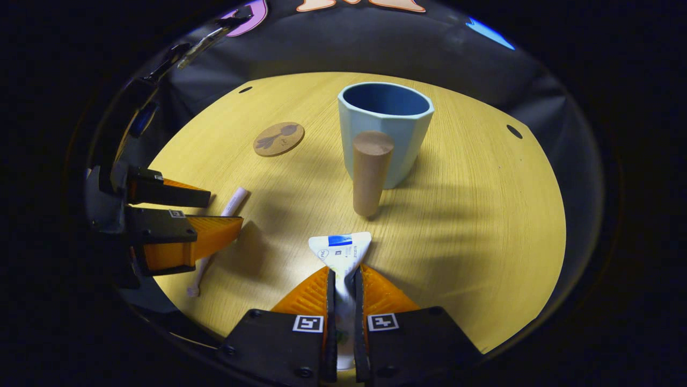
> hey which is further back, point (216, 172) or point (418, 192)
point (216, 172)
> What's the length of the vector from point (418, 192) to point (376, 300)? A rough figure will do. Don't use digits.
thirteen centimetres
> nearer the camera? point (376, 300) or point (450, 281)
point (376, 300)
